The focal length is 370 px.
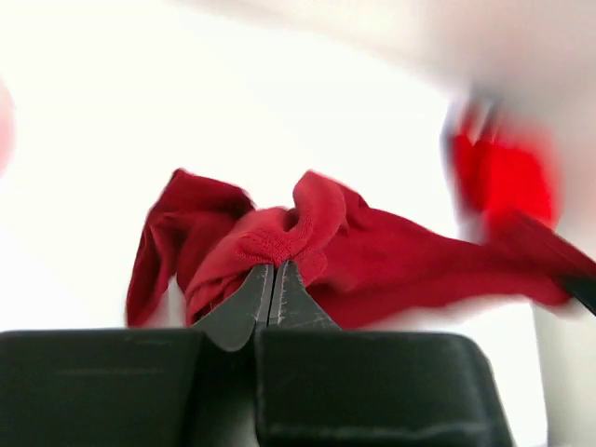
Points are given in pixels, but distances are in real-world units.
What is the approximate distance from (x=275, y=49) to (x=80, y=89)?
0.939ft

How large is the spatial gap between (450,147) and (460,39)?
0.19 m

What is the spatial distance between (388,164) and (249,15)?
1.064 feet

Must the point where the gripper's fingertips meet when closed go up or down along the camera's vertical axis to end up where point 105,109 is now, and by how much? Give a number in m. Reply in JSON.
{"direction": "up", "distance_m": 0.161}

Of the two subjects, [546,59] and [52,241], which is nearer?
[52,241]

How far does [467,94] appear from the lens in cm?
76.5

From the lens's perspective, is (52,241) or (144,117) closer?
(52,241)

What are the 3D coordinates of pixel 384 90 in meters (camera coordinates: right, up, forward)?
(0.168, 0.246, 0.658)

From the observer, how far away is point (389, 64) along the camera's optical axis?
67.6cm

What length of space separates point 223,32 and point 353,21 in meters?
0.21

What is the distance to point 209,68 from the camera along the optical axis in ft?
1.68

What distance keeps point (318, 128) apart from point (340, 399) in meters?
0.58

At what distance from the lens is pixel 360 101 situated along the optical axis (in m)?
0.63

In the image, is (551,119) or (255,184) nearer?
(255,184)

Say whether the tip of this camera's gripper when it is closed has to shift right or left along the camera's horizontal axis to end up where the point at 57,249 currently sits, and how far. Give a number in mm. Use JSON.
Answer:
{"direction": "left", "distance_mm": 252}

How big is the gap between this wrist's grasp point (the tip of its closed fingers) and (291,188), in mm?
397

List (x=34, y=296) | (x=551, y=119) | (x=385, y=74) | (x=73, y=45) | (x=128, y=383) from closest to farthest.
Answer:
(x=128, y=383)
(x=34, y=296)
(x=73, y=45)
(x=385, y=74)
(x=551, y=119)

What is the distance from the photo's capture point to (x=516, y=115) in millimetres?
855

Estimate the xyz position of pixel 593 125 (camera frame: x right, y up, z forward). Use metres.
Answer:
(0.608, 0.205, 0.727)

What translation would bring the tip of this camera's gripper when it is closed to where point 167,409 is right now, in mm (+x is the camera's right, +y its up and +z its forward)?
(-6, 0, -116)

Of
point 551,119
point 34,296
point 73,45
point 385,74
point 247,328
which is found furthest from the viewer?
point 551,119

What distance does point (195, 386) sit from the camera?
42 mm

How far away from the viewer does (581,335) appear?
2.269 feet

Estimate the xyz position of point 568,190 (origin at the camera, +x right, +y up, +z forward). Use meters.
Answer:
(0.583, 0.077, 0.759)

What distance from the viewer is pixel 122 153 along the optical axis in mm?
445

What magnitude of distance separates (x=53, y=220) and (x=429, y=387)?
463 millimetres

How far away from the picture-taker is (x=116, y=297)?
415mm
